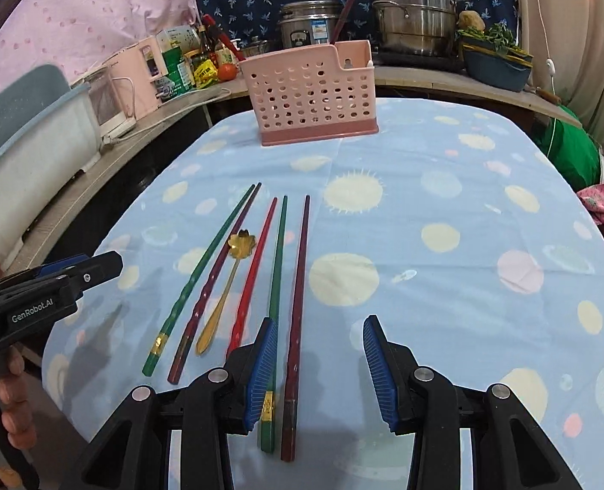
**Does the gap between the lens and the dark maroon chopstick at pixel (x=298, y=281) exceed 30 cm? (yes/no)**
no

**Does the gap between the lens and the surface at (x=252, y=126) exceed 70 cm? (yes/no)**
no

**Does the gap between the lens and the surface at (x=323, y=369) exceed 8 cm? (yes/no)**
yes

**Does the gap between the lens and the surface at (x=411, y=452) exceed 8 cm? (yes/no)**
yes

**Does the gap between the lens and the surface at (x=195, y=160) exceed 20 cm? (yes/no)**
yes

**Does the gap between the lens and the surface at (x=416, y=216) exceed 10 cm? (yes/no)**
yes

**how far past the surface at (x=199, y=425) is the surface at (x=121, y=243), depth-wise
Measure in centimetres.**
24.7

